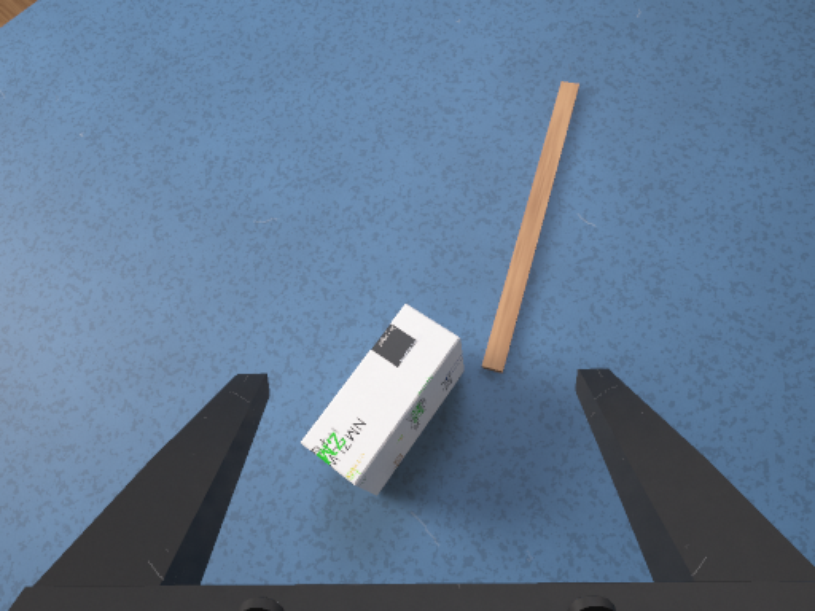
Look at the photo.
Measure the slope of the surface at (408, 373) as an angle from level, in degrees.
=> 0°
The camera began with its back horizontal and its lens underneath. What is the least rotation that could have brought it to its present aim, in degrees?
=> 23°
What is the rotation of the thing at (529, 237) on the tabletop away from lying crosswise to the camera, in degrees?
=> 72°
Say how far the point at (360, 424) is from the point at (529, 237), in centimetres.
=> 14 cm
